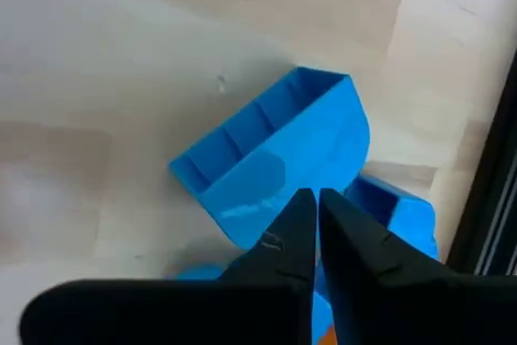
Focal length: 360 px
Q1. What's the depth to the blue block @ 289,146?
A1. about 0.114 m

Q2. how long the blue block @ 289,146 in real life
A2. about 0.063 m

